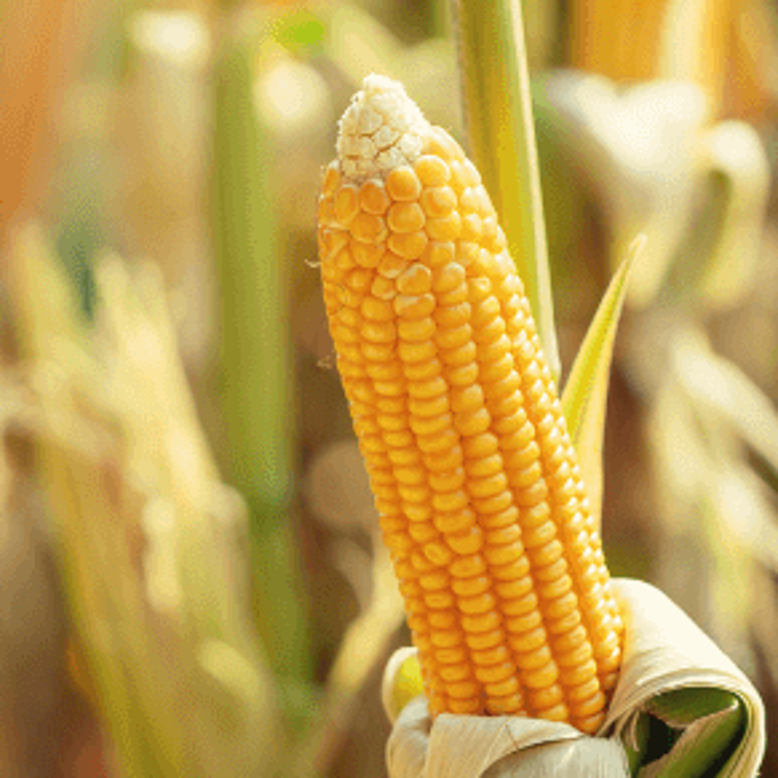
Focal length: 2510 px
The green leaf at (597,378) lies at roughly 58.8 centimetres from the camera.
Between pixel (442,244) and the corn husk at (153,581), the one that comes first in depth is pixel (442,244).
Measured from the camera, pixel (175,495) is 84.0 centimetres away.
